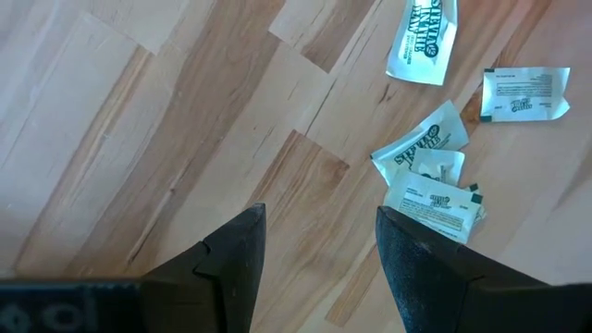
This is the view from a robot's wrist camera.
- Is pixel 236,263 further away from the camera than pixel 347,156?
(A) No (B) Yes
- (A)
- depth of pixel 223,190
(A) 2.7 inches (B) 7.3 inches (C) 4.4 inches (D) 11.9 inches
- (B)
- If I'm looking through this camera, how far away is pixel 399,35?
(A) 7.3 inches (B) 3.8 inches
- (A)
